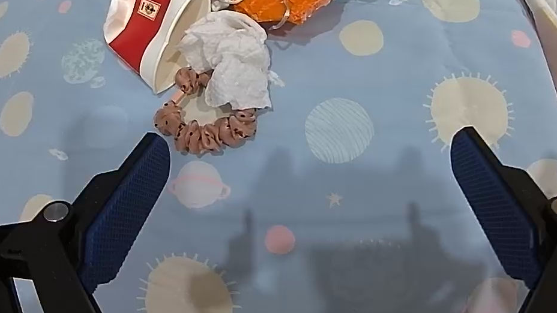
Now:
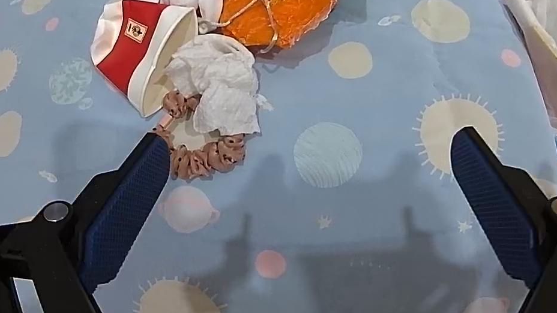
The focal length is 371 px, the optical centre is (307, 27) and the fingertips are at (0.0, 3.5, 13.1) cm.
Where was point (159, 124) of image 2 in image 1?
[171, 99]
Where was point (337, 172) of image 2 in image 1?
[348, 148]
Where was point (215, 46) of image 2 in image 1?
[228, 22]
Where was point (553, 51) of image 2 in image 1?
out of view
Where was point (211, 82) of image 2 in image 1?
[224, 56]
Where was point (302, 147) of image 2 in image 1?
[313, 123]
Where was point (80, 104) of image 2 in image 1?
[92, 82]
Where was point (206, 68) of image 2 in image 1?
[219, 43]
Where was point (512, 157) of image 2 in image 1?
[520, 142]
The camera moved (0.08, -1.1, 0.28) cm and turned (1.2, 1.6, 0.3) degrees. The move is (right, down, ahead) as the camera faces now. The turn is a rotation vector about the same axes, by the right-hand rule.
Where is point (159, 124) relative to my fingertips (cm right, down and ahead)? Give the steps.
Same point in image 1: (171, 99)
Lens distortion: too large to triangulate
Estimated depth ≈ 25.3 cm
Right of the camera ≈ -11.0 cm
Down from the camera ≈ 7.2 cm
From the fingertips = (right, down, depth) - fingertips = (-11.0, 7.2, 25.3) - (0.0, 3.5, 13.1) = (-11.0, 3.7, 12.2) cm
Is that point where the fingertips would close? no
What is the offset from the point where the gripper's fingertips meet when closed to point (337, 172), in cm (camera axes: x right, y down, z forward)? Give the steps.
Same point in image 1: (348, 148)
Lens distortion: too large to triangulate
Estimated depth ≈ 23.2 cm
Right of the camera ≈ 2.0 cm
Down from the camera ≈ 9.6 cm
From the fingertips = (right, down, depth) - fingertips = (2.0, 9.6, 23.2) - (0.0, 3.5, 13.1) = (2.0, 6.1, 10.1) cm
Is that point where the fingertips would close? no
